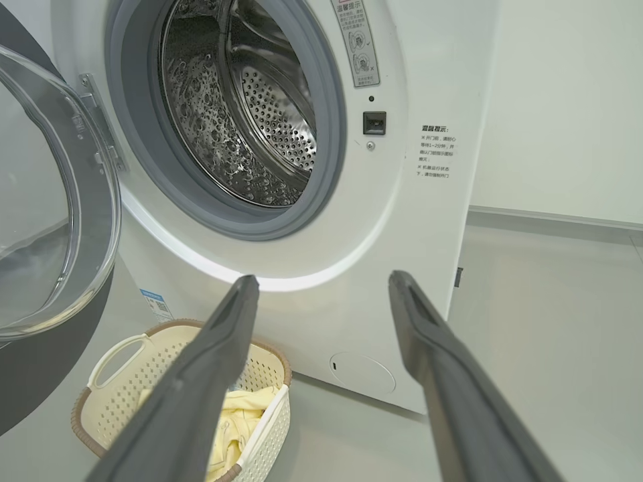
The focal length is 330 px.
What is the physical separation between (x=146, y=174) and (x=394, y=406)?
0.534 metres

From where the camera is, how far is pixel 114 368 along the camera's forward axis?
0.509m

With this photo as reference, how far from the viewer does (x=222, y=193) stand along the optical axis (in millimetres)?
514

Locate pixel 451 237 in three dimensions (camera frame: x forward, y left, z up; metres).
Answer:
(0.321, -0.127, 0.003)

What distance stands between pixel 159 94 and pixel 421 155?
1.238 feet

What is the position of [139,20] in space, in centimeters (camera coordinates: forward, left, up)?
(35.5, 20.1, 24.4)

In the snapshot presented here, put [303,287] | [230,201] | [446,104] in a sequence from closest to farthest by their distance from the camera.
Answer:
[446,104] → [303,287] → [230,201]

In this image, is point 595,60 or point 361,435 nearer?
point 361,435

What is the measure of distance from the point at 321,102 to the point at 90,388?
495 millimetres

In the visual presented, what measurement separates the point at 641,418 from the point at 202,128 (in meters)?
0.856

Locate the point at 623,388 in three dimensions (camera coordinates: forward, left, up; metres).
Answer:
(0.532, -0.511, -0.250)

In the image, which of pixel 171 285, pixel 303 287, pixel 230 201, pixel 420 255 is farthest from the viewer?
pixel 171 285

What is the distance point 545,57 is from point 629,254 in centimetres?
54.7

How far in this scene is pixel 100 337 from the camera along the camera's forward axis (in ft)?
2.401

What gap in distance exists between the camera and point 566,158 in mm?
790

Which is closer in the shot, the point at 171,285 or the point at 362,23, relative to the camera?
the point at 362,23

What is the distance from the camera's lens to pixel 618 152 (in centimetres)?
74.2

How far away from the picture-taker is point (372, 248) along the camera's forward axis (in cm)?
36.4

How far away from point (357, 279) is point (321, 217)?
8.7 cm

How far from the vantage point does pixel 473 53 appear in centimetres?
23.5

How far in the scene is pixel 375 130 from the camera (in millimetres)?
308

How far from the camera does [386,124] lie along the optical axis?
303 millimetres

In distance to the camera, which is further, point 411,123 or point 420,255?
point 420,255
